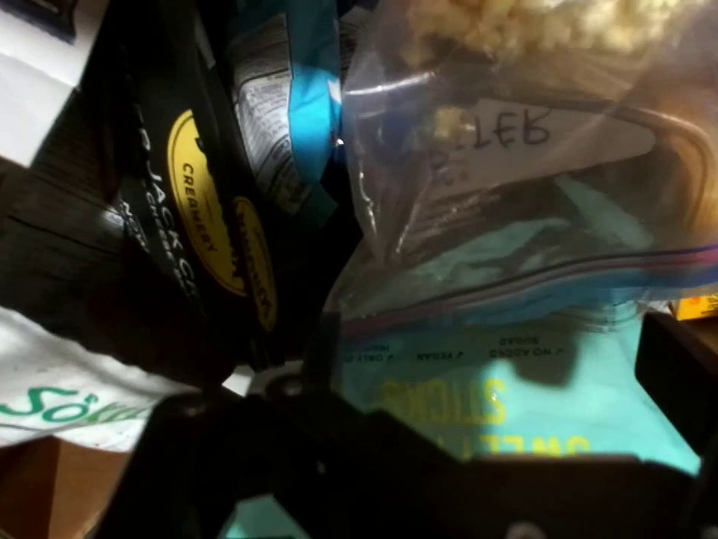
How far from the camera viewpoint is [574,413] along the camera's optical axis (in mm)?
269

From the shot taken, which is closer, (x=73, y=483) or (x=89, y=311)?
(x=73, y=483)

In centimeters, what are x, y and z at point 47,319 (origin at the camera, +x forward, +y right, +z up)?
(39.5, -21.7, -3.5)

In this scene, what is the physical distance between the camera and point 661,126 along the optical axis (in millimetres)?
226

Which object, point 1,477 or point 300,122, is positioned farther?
point 1,477

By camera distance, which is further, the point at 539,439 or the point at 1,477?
the point at 1,477

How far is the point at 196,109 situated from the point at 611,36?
0.176m

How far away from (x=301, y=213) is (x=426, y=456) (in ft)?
0.687

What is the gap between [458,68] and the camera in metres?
0.235

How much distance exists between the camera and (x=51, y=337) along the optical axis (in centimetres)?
18.2

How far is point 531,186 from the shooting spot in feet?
0.791

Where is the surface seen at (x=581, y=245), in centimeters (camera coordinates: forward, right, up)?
(24.7, 10.2, 1.1)

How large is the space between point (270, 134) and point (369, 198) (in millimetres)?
55

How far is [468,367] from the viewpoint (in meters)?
0.299

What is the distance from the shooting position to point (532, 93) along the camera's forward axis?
229 mm

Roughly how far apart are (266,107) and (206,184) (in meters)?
0.046

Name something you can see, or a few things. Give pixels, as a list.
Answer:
- popcorn bag (553, 22)

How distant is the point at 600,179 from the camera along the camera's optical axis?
0.776ft
